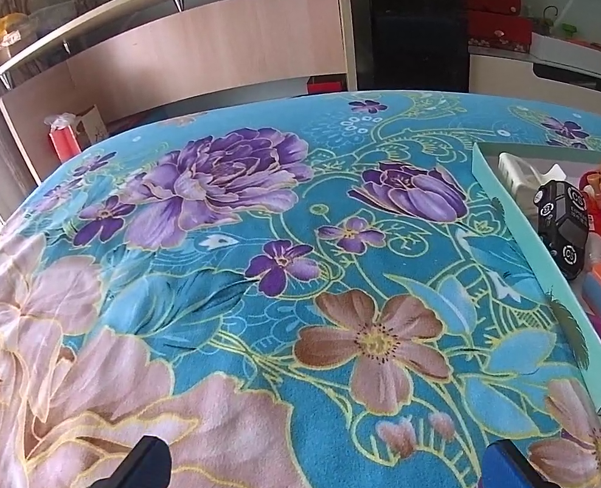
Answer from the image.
Looking at the spot at 522,180 and the spot at 33,185, the camera sits closer to the spot at 522,180.
The range from the camera to the spot at 283,10 is 125.6 cm.
Looking through the camera, the spot at 288,464 is about 13.5 cm away.
